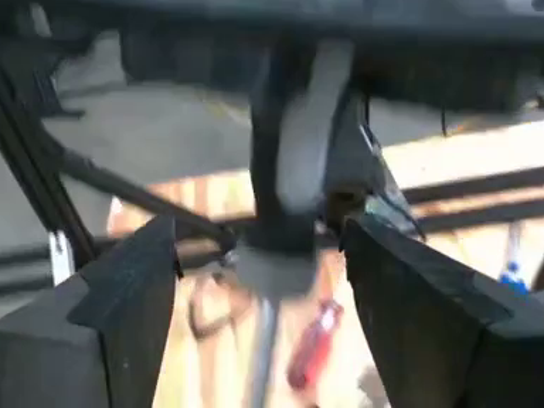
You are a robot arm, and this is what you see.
To be level with the red screwdriver, the gripper must still advance 11.3 inches.
Compared with the jaws, the red screwdriver is off to the right.
In end-effector coordinates, the vertical delta from the gripper's pointing axis to the red screwdriver is 12.2 inches down.
